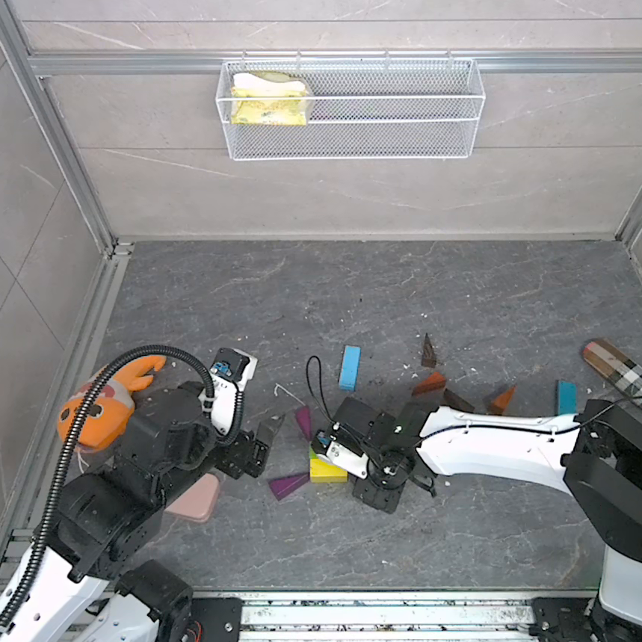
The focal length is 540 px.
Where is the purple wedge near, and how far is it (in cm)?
(282, 486), 85.8 cm
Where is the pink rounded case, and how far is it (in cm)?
(199, 504), 83.9 cm
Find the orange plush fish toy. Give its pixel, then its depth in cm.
(115, 403), 88.4 cm
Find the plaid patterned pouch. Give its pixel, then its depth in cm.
(632, 382), 96.6 cm
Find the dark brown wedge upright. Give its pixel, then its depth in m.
(429, 359), 1.004 m
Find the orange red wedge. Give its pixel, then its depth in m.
(436, 381), 0.982 m
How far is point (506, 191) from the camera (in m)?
1.170
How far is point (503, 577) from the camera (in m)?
0.797
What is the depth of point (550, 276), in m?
1.171
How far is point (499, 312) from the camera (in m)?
1.101
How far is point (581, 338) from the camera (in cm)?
106.2
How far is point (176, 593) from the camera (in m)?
0.661
